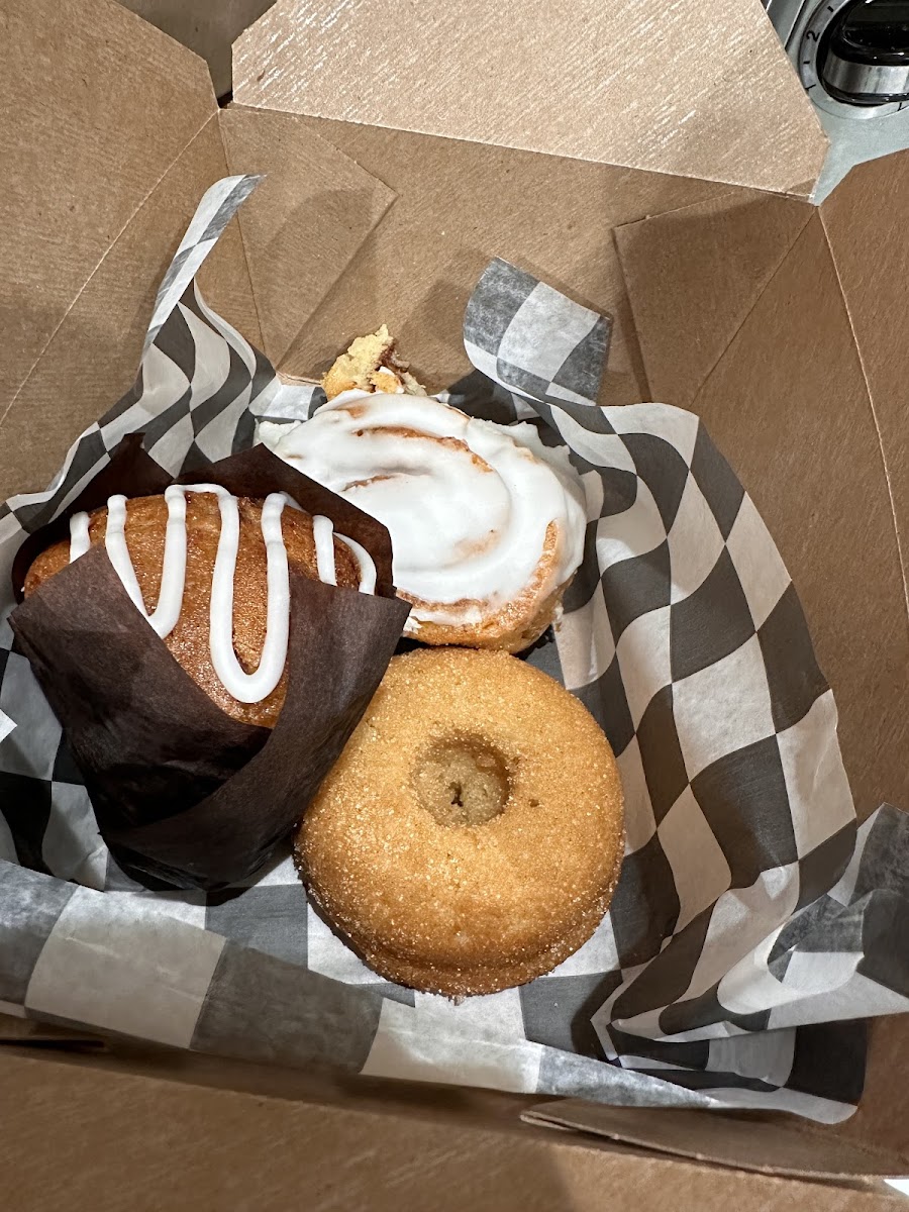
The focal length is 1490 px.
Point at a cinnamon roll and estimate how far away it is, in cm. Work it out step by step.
Location: (450, 509)
Opposite edges: (325, 405), (560, 599)
Apparent span = sqrt((560 - 325)**2 + (599 - 405)**2) = 305 px
Physical span ~ 7.7 cm
Distance = focal length * physical span / apparent span = 1490 * 7.7 / 305 = 37.6 cm
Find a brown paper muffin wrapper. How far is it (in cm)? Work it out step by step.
Location: (166, 719)
Opposite edges: (177, 886), (231, 457)
Apparent span = sqrt((231 - 177)**2 + (886 - 457)**2) = 432 px
Physical span ~ 9.3 cm
Distance = focal length * physical span / apparent span = 1490 * 9.3 / 432 = 32.1 cm
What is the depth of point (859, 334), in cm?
32.3
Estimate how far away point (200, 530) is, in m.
0.334
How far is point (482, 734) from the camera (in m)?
0.363
